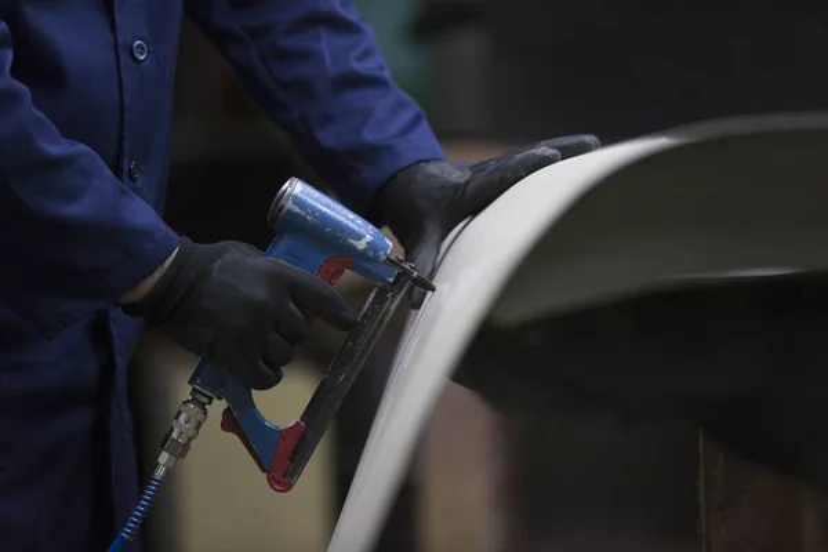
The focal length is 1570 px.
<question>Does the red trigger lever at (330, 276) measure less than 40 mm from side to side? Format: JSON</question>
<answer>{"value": true}</answer>
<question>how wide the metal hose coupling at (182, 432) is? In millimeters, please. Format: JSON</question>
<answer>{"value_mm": 20}</answer>
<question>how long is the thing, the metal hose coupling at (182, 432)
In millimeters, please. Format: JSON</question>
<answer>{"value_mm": 68}</answer>
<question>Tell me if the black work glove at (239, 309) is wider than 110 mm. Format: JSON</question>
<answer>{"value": false}</answer>
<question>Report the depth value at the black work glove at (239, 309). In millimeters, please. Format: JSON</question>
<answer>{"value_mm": 1095}</answer>
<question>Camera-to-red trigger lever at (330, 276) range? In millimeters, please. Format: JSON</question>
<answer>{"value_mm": 1119}</answer>
